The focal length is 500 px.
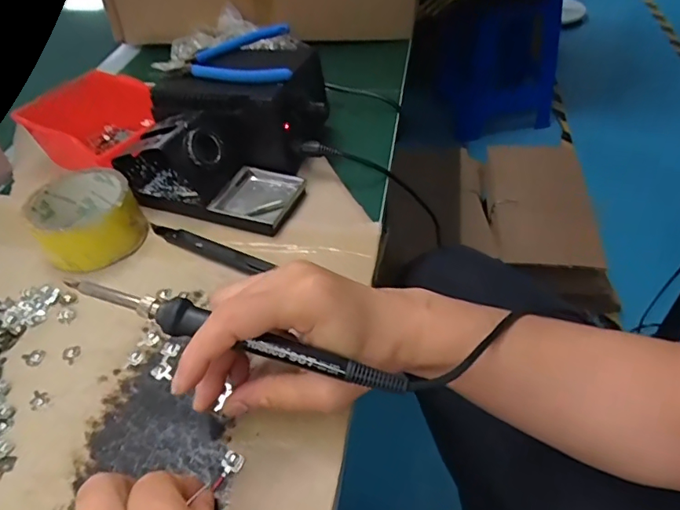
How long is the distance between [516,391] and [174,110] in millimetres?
386

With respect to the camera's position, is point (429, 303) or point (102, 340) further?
point (102, 340)

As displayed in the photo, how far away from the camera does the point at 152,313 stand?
0.291 metres

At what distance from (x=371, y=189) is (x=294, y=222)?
0.091 meters

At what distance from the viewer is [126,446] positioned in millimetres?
318

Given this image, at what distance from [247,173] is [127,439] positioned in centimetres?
26.5

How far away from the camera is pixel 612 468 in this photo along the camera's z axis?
348 millimetres

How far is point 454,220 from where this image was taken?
132.5 centimetres

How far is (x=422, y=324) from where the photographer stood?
0.312 m

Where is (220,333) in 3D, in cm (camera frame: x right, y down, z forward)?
(-6.3, 4.1, 26.5)

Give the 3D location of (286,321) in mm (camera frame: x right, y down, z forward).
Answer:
(-29, 36, 270)

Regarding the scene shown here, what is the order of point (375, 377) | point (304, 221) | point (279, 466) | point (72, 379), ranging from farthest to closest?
point (304, 221) → point (72, 379) → point (279, 466) → point (375, 377)

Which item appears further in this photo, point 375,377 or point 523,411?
point 523,411

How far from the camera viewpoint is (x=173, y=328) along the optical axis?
28.6cm

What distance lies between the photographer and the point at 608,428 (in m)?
0.320

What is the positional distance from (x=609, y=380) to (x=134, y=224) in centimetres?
38.3

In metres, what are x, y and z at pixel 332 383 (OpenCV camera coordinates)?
(-0.004, 0.071, 0.280)

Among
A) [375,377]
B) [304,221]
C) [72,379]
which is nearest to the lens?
[375,377]

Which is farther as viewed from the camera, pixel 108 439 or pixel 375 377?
pixel 108 439

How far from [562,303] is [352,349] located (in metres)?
1.046

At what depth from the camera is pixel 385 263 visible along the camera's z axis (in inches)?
45.11

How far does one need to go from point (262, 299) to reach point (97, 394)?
0.514 feet

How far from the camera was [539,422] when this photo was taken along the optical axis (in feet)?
1.108
